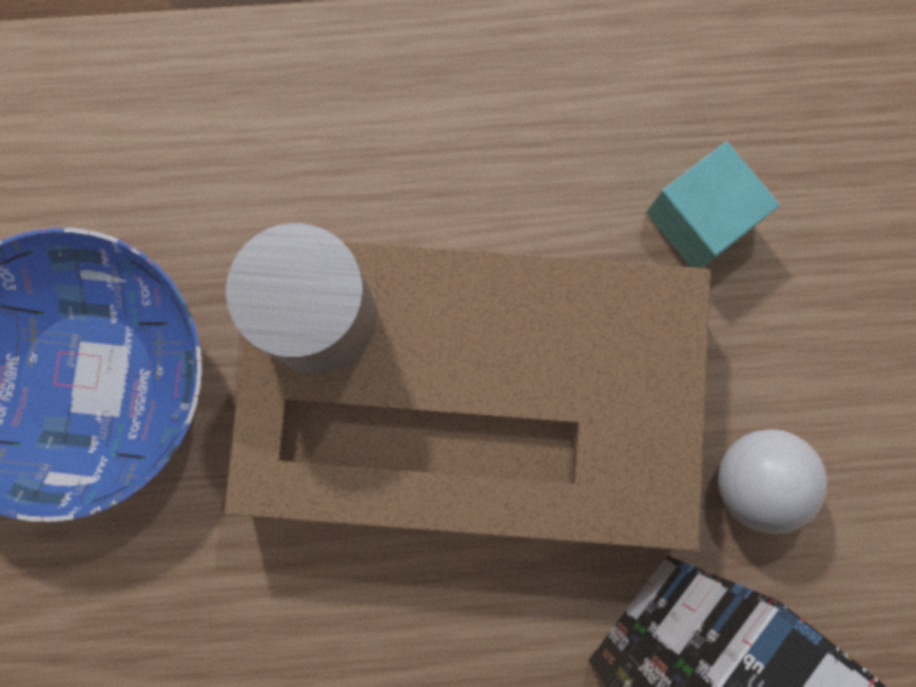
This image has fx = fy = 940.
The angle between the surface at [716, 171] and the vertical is 90°.
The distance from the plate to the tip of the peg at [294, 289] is 0.059 m.
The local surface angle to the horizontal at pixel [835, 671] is 0°.
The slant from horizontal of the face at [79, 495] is 51°.
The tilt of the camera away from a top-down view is 8°.
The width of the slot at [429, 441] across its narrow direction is 0.025 m.
